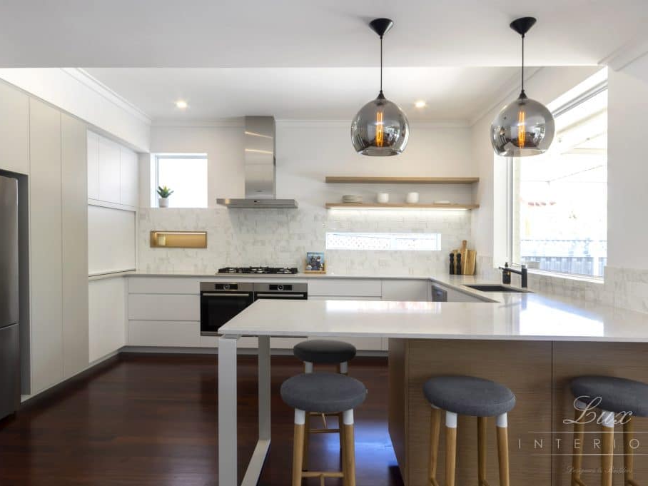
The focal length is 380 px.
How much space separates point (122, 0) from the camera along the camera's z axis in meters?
1.79

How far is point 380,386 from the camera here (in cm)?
329

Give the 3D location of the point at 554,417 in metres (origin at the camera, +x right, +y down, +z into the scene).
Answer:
(1.07, 0.81, 1.76)

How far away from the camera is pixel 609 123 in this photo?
2.30 metres

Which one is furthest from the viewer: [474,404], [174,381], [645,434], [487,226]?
[487,226]

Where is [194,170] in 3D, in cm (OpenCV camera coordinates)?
(-164, -92, 486)

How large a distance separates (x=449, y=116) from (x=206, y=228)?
3196 mm

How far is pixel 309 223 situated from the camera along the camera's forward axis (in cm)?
468

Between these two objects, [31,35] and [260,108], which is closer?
[31,35]

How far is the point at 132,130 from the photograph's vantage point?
14.1 ft

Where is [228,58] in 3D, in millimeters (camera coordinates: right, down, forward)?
(-595, -1157, 2396)

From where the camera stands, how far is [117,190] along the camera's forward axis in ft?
13.9

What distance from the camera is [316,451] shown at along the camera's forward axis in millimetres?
2280

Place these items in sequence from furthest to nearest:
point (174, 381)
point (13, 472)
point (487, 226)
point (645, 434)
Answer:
point (487, 226), point (174, 381), point (13, 472), point (645, 434)

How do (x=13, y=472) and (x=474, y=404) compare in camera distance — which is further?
(x=13, y=472)

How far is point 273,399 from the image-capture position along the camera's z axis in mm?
3075

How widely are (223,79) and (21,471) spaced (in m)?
3.12

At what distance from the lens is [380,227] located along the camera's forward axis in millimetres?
4660

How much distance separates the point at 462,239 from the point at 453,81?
1.92 meters

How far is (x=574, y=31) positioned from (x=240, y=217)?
3.68m

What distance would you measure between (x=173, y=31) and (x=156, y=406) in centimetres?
258

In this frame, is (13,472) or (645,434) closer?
(645,434)

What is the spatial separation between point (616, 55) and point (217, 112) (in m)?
3.66
